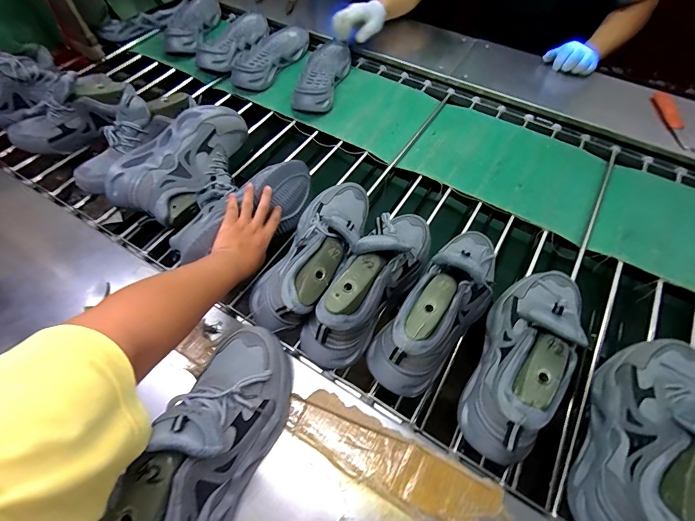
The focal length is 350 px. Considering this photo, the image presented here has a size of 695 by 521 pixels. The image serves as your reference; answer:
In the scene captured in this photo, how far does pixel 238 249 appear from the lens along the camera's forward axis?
1.772ft

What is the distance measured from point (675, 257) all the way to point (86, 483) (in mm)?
929

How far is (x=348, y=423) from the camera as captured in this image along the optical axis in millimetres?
479

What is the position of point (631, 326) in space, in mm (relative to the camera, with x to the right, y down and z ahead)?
(528, 122, 648)

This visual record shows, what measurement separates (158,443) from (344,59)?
990 millimetres

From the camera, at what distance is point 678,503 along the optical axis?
36.2cm

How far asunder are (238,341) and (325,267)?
6.12 inches

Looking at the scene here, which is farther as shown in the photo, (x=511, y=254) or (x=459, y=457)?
(x=511, y=254)

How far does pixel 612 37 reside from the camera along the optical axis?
96.8 cm

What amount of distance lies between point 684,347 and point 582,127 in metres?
0.583

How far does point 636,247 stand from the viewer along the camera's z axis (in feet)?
2.232

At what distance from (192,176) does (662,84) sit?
7.539 ft

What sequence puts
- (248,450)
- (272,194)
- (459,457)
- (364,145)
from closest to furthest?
(248,450)
(459,457)
(272,194)
(364,145)

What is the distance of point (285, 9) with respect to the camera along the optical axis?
1.082 metres

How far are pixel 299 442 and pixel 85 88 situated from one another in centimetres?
83.3

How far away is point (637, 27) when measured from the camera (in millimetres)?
967

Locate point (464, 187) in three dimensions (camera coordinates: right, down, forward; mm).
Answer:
(255, -159, 764)

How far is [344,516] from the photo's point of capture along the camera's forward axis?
0.427 meters

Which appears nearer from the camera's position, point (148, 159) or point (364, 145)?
point (148, 159)

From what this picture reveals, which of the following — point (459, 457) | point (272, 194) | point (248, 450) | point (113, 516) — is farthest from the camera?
point (272, 194)

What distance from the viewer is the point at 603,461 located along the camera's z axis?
45.2 centimetres

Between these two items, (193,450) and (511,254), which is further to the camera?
(511,254)

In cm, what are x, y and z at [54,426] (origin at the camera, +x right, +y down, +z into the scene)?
(-18.8, 10.6, 22.3)
